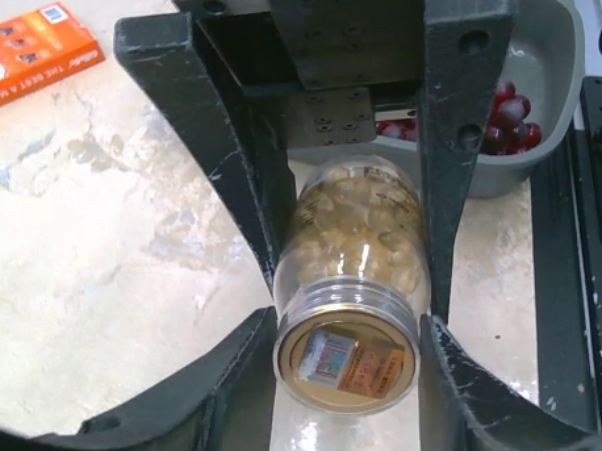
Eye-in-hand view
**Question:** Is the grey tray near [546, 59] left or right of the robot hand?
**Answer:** Right.

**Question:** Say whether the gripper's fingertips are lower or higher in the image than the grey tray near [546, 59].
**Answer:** Lower.

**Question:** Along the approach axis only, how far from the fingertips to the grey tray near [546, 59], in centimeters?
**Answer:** 38.7 cm.

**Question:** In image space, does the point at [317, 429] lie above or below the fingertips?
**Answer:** Below.

